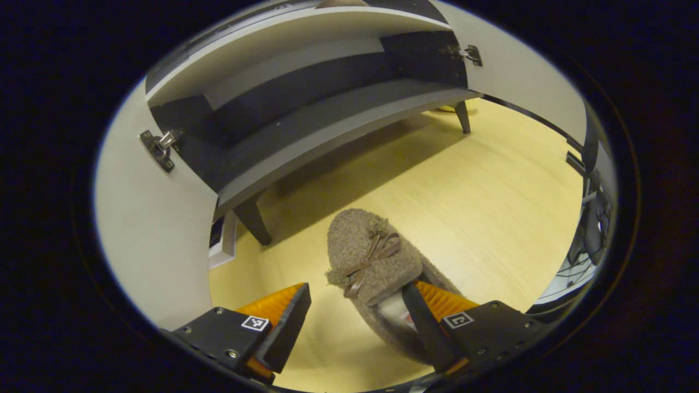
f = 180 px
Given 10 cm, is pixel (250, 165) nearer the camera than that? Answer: No
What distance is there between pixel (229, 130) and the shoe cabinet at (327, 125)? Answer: About 24.9 cm.
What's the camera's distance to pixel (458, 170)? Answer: Somewhere near 23.0 cm.
